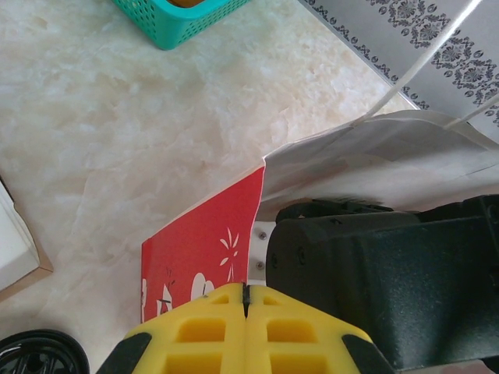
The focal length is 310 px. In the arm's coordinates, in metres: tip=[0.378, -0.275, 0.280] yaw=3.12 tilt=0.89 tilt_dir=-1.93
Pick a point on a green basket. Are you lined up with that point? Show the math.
Green basket: pixel (170, 25)
Going straight down, the gripper lands at: (150, 304)
Gap right in the picture ≈ -0.023 m, after correcting for the viewing angle (in raw pixels, the point is right of the landing spot)
Gap up in the picture ≈ 0.303 m
Picture right, in the arm's axes = (cos(yaw), sin(yaw)) = (cos(3.12), sin(3.12)) = (-1.000, 0.022)
Picture up, in the arm's axes = (-sin(yaw), cos(yaw)) = (-0.022, -1.000)
Move = gap right × picture right + gap up × picture up = -0.023 × (-1.000, 0.022) + 0.303 × (-0.022, -1.000) = (0.016, -0.304) m
New position = tip + move = (0.378, -0.275) + (0.016, -0.304) = (0.394, -0.579) m
Length of the move = √(0.016² + (-0.304)²) = 0.304 m
Lined up (within 0.02 m)? 0.304 ≥ 0.02, so no
